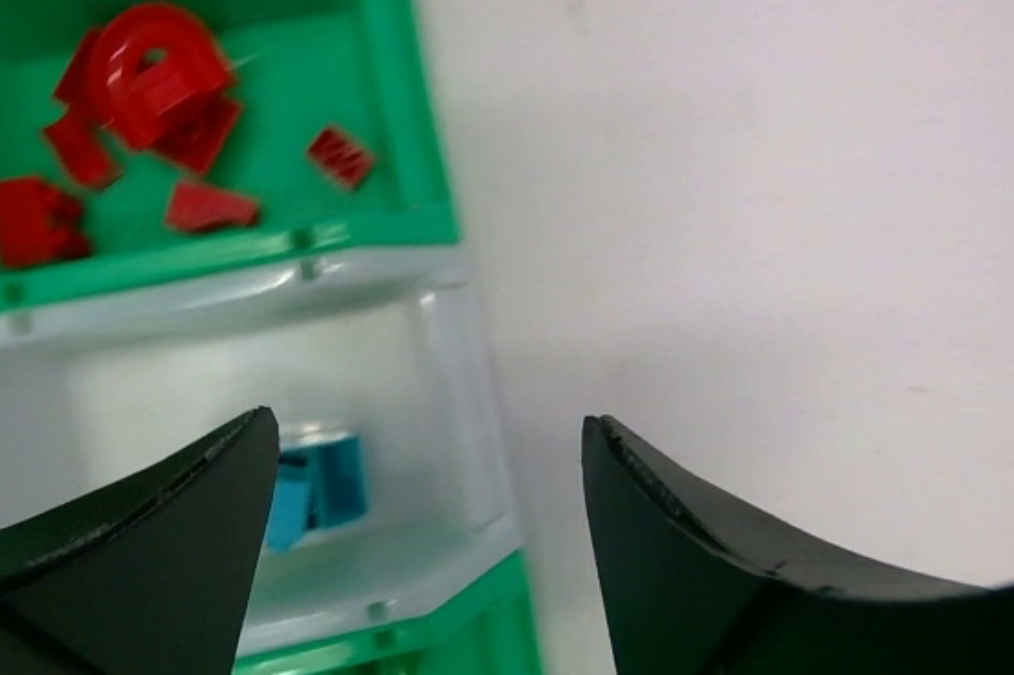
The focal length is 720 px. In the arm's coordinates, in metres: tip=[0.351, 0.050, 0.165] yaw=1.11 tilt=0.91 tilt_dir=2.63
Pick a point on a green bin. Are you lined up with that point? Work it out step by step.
Green bin: at (406, 118)
Going straight down, the gripper lands at: (417, 392)
Gap right in the picture ≈ -0.006 m
Gap up in the picture ≈ 0.103 m
Picture right, in the arm's axes = (cos(yaw), sin(yaw)) = (cos(1.11), sin(1.11)) = (0.445, 0.896)
Picture up, in the arm's axes = (-sin(yaw), cos(yaw)) = (-0.896, 0.445)
Move = gap right × picture right + gap up × picture up = -0.006 × (0.445, 0.896) + 0.103 × (-0.896, 0.445) = (-0.095, 0.040) m
Goal = tip + move = (0.351, 0.050) + (-0.095, 0.040) = (0.256, 0.090) m
Length of the move = √((-0.095)² + 0.040²) = 0.103 m
Lined up (within 0.02 m)? 0.103 ≥ 0.02, so no
